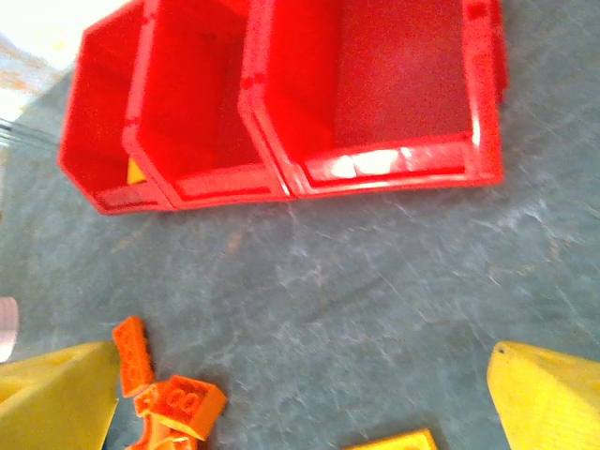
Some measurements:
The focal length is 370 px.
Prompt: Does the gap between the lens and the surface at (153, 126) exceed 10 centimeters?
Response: yes

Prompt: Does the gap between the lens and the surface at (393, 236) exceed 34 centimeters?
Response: no

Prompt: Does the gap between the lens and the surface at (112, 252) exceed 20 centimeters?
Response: yes

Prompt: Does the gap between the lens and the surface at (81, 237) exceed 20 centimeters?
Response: yes

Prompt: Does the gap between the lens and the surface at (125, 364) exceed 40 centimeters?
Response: no

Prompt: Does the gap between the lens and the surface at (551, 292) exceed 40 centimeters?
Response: no

